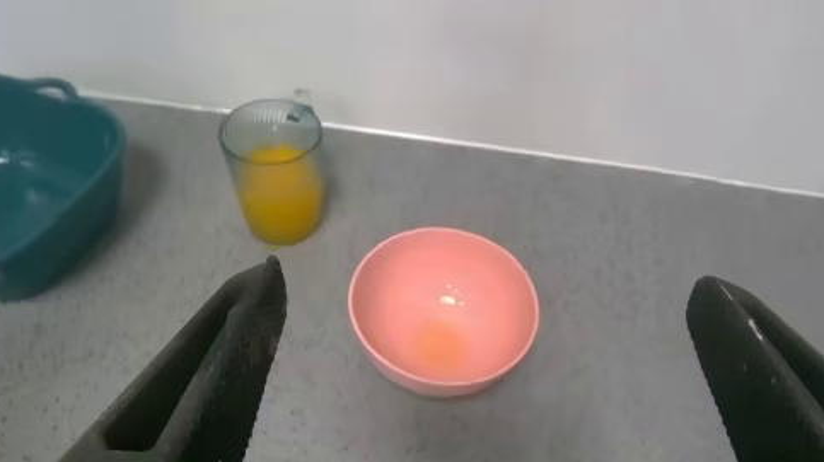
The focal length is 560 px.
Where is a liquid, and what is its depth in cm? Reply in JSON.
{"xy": [278, 186], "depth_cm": 47.2}
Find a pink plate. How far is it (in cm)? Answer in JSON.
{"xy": [441, 288], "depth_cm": 49.6}
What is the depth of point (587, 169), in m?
0.652
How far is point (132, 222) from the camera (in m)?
0.535
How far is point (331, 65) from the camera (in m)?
0.588
